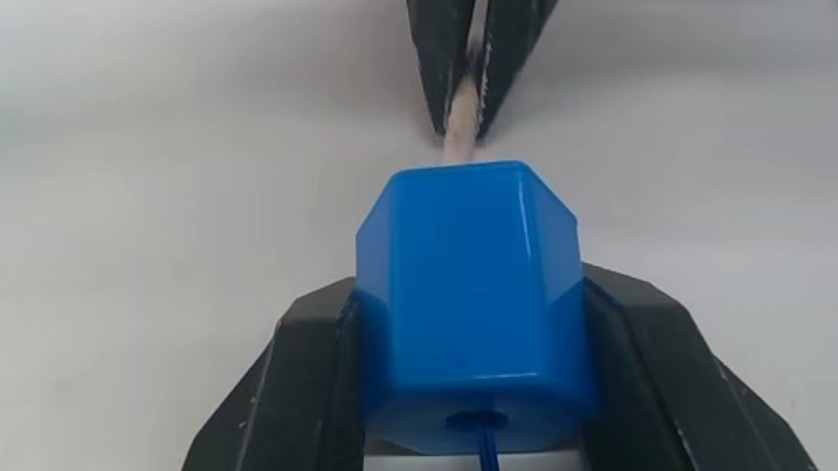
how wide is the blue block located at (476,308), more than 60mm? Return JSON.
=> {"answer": false}
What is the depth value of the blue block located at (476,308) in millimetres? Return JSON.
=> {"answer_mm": 76}
